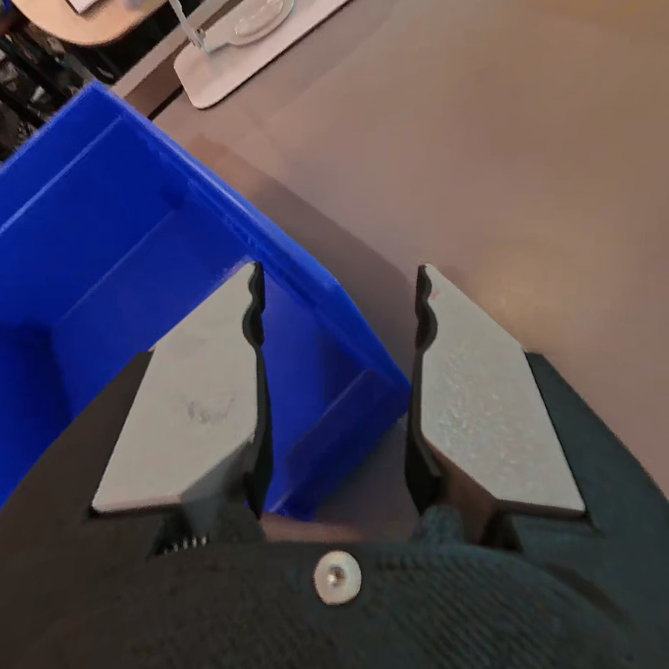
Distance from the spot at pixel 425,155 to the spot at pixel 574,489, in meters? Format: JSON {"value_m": 0.233}
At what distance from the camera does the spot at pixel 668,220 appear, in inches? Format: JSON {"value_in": 6.8}
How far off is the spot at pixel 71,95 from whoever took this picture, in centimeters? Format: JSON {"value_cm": 201.1}
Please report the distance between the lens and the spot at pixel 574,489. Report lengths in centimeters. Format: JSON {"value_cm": 6.5}
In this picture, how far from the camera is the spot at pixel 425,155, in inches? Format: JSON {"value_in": 9.8}
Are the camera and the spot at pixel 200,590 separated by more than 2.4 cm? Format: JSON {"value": true}
